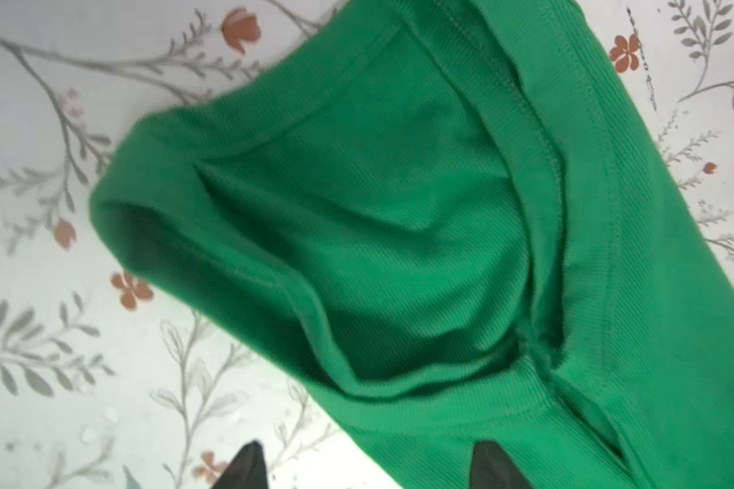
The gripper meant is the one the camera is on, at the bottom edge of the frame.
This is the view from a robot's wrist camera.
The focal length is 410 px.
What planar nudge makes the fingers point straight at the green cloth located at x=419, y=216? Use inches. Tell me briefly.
Roughly 0.7 inches right and 0.7 inches up.

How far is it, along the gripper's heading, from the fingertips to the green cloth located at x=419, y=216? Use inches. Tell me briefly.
3.7 inches.

